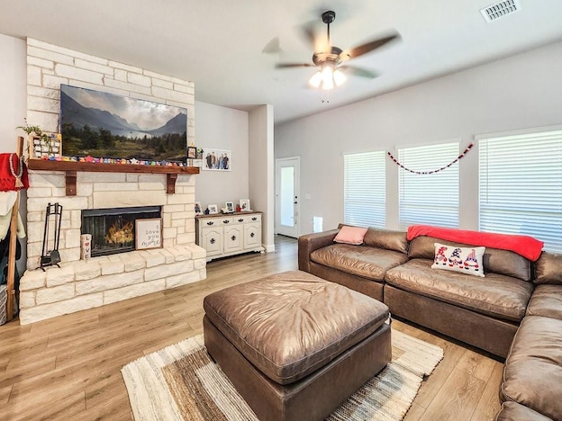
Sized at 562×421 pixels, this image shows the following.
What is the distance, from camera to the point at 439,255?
2.79 m

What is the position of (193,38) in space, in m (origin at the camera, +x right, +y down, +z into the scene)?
(-0.97, -1.90, 2.87)

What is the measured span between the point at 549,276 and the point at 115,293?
4413 mm

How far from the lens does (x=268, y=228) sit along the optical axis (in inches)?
211

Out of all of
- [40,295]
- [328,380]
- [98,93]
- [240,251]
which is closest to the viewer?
[328,380]

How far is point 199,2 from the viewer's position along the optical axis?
2306mm

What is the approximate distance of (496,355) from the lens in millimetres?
2080

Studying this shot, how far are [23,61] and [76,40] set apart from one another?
2.26 feet

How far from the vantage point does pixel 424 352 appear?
7.02ft

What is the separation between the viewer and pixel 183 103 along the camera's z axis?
13.2 feet

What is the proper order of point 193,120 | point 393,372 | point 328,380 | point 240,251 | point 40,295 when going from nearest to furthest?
point 328,380 → point 393,372 → point 40,295 → point 193,120 → point 240,251

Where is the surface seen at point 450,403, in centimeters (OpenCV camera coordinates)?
(106, 121, 165)

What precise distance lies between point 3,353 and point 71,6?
3051 millimetres

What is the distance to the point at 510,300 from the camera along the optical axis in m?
2.03

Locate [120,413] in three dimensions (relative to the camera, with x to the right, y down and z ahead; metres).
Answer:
(-0.97, 1.22, 1.57)

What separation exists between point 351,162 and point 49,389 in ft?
16.6

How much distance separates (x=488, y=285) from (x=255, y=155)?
4.34 m

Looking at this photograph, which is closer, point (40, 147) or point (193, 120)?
point (40, 147)

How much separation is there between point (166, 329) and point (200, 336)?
39 cm

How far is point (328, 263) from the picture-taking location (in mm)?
3347

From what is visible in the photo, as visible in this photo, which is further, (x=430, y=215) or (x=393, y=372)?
(x=430, y=215)

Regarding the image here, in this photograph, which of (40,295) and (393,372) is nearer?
(393,372)

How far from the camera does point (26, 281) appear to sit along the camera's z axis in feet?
8.49
